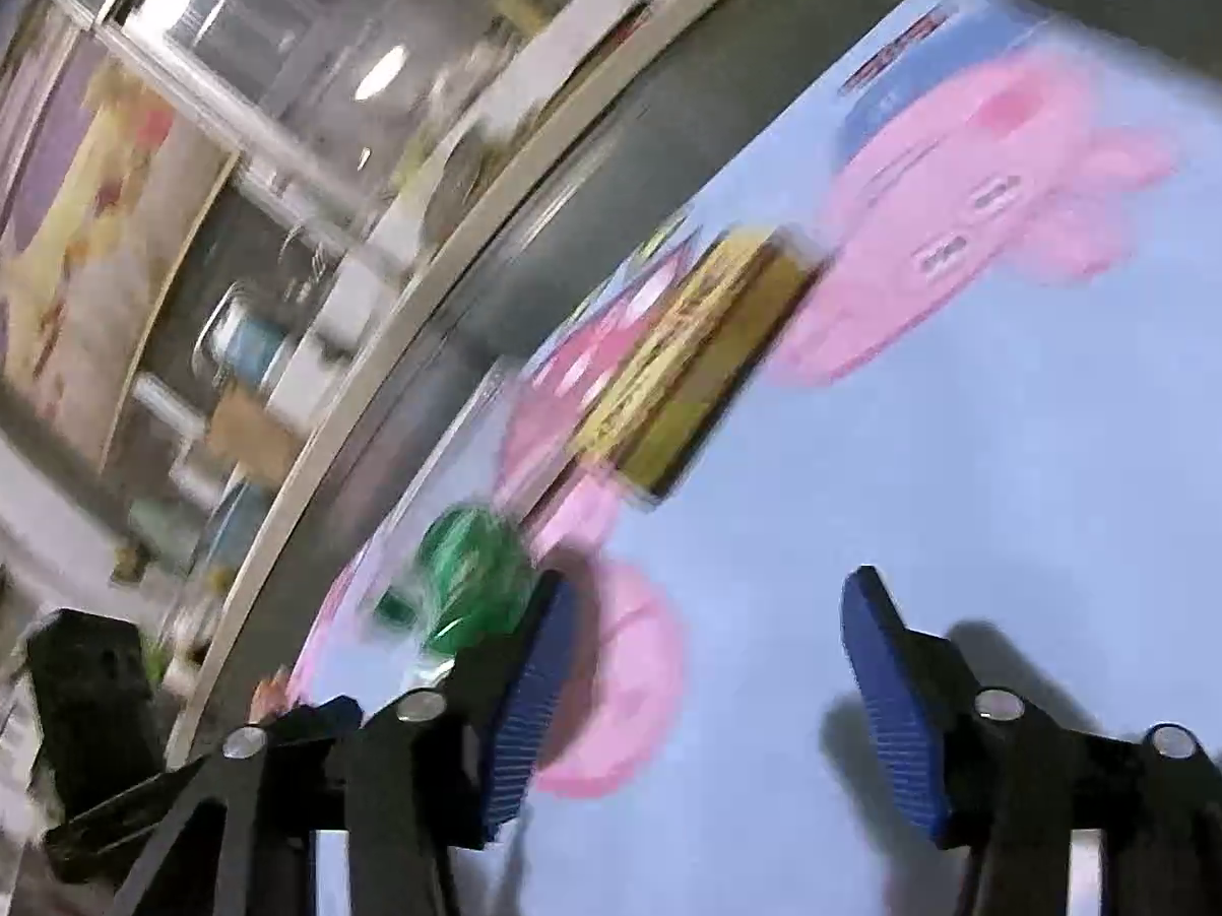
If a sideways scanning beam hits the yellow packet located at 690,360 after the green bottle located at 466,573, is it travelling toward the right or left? right
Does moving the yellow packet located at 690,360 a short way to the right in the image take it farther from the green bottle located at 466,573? yes
